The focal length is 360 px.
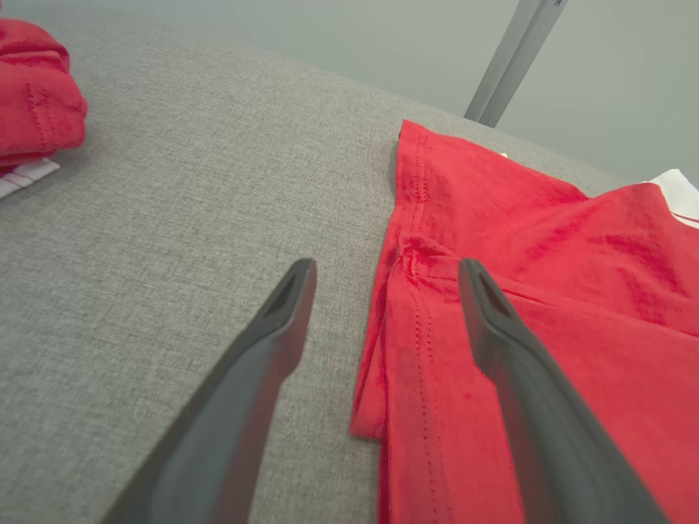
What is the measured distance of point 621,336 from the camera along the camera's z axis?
159 mm

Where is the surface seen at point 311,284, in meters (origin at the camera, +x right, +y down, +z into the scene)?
(-0.010, 0.006, 0.099)

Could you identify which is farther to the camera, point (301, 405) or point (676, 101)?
point (676, 101)

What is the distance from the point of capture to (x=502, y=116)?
2.171ft

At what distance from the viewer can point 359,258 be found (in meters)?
0.174

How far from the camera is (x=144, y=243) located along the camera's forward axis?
0.152 metres

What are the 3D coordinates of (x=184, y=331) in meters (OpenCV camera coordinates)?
(-0.059, 0.025, 0.134)

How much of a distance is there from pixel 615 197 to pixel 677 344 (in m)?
0.116

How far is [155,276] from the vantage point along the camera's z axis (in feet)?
0.472

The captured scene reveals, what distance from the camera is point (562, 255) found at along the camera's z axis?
0.675 feet

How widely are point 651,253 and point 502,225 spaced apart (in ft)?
0.306

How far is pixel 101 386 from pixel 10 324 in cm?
3.9

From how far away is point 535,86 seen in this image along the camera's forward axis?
61.4cm

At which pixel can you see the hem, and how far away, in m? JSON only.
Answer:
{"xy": [413, 342], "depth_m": 0.140}

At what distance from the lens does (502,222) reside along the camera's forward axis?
214 mm

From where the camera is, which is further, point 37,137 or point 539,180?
point 539,180

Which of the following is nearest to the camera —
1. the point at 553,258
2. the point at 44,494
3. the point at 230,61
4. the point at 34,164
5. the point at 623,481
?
the point at 623,481

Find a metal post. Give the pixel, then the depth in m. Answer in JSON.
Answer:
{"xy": [515, 58], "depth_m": 0.585}

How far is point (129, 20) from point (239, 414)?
38.9cm
